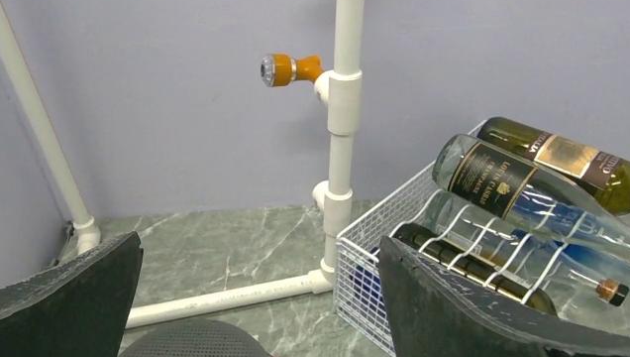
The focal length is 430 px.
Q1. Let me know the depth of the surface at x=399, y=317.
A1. Close to 4.9 in.

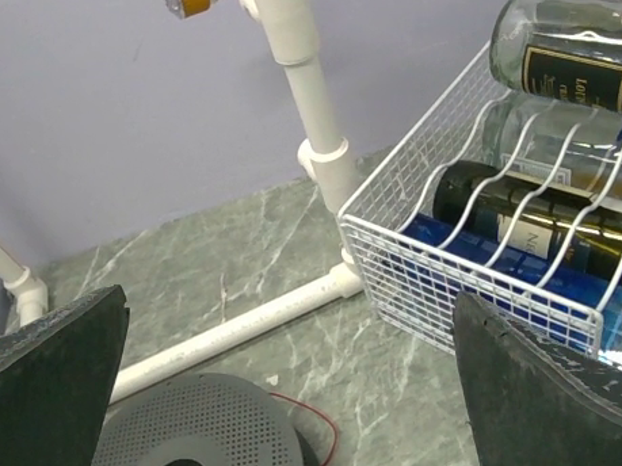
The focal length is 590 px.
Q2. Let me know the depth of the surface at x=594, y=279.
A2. Close to 16.7 in.

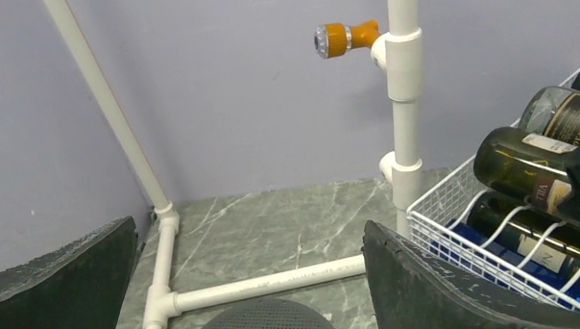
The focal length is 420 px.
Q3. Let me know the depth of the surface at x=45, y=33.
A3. Close to 23.2 in.

